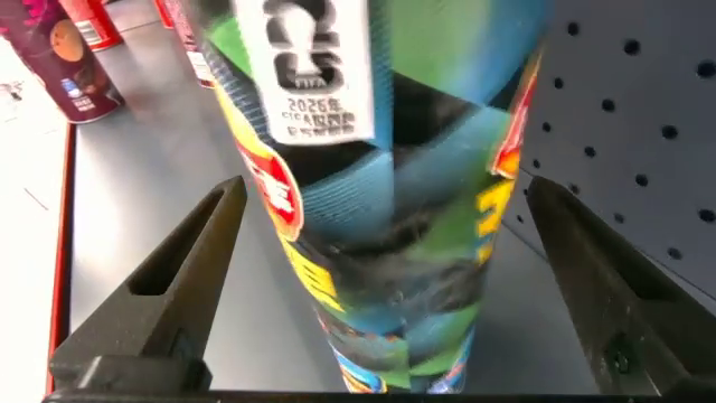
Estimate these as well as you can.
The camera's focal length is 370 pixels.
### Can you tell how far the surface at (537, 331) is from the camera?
20.7 cm

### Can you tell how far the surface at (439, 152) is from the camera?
6.5 cm

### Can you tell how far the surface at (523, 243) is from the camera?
24.9 cm

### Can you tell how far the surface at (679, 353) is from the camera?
6.5 cm

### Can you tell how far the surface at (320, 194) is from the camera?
6.7 cm

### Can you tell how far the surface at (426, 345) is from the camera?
11.5 cm

